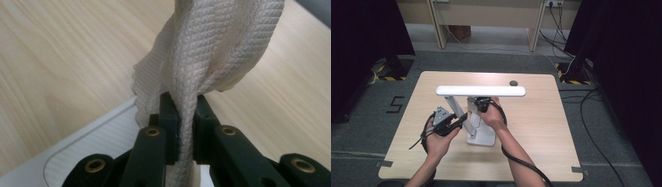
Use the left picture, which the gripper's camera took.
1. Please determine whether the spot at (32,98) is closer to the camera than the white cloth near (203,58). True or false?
False
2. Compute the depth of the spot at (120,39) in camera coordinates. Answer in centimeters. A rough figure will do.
19cm
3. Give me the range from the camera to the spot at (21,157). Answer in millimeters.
130mm
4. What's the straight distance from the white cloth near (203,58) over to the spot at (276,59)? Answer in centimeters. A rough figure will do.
19cm
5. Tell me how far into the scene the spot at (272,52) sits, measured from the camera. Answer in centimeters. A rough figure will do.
22cm
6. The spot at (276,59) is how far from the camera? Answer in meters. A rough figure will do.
0.22m
